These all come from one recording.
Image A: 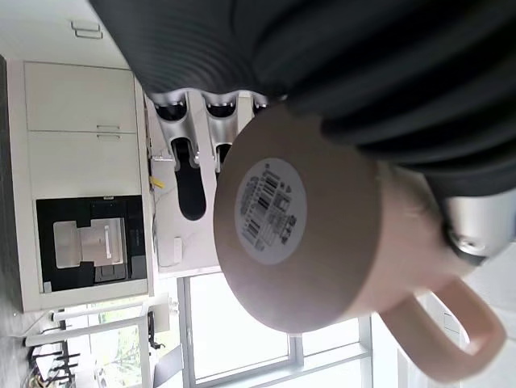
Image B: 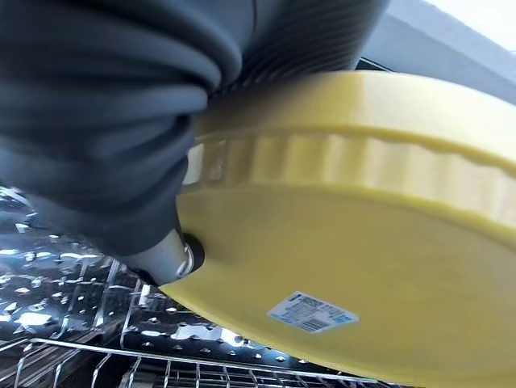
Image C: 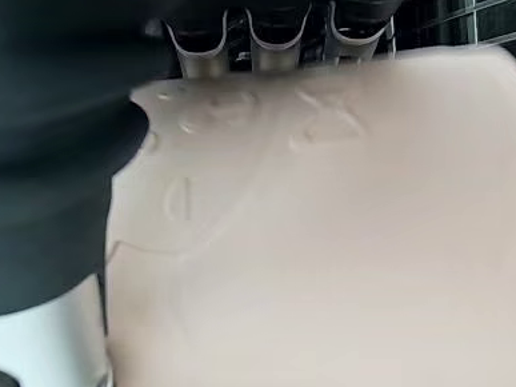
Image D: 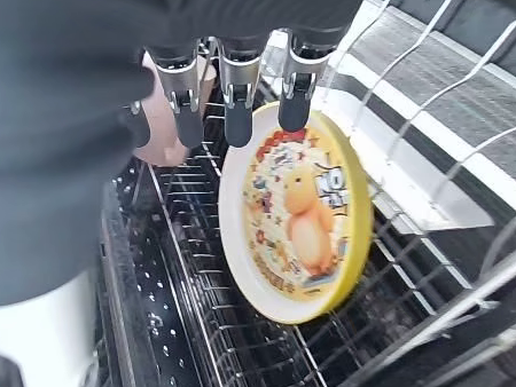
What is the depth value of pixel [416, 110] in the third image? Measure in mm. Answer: 91
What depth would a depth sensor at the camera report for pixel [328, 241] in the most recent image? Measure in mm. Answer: 290
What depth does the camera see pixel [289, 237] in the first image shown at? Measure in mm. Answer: 88
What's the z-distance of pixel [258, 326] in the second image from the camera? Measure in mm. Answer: 198
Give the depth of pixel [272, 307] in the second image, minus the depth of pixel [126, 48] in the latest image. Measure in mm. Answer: 116
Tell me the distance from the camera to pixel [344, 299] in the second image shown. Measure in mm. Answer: 132
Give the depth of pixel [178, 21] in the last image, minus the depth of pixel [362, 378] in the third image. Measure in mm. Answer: -32
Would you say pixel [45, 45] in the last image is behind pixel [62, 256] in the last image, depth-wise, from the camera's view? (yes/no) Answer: no
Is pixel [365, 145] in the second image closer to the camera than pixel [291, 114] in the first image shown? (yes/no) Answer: yes
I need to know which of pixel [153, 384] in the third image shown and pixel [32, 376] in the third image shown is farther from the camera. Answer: pixel [153, 384] in the third image shown
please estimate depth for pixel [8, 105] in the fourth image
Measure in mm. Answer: 40
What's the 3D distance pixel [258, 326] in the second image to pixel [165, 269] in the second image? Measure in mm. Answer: 129
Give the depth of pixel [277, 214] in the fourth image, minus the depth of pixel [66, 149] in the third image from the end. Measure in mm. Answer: 298
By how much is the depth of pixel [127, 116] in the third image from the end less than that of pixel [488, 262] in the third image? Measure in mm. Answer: 37
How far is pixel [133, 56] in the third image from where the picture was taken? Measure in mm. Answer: 56
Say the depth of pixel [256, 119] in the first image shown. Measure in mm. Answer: 97
